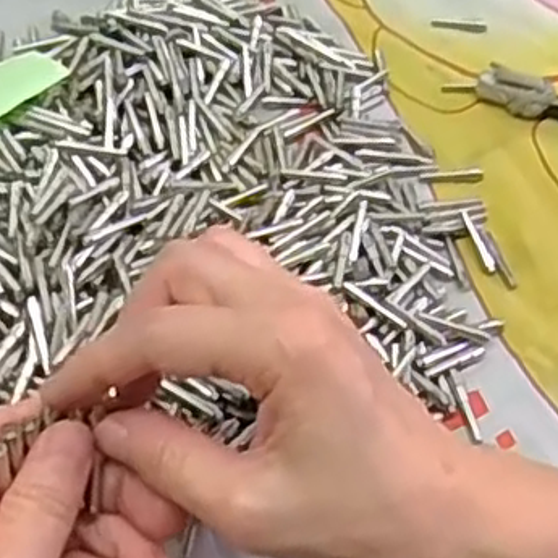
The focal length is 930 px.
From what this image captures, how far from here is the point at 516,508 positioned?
0.818ft

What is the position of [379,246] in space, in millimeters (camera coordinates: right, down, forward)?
(41, -13, 379)

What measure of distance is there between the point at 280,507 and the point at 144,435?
0.044 m

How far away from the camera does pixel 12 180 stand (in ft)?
1.262

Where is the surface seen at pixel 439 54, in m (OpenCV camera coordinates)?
(0.081, -0.114, 0.462)

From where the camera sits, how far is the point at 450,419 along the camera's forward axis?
0.341m

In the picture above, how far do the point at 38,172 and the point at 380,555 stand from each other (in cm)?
22.4

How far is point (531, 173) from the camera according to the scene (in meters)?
0.410

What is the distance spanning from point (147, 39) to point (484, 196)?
0.176 m

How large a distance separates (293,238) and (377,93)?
106 millimetres

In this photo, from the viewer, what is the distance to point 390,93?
1.462 ft

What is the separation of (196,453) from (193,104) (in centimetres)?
22.0

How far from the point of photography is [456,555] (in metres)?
0.242

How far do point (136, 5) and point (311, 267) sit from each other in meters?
0.176

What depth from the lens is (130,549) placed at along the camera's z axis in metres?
0.269

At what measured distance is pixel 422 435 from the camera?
0.821ft

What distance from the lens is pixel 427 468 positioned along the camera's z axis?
0.246 metres

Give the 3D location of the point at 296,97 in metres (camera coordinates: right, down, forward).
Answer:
(0.009, -0.086, 0.438)
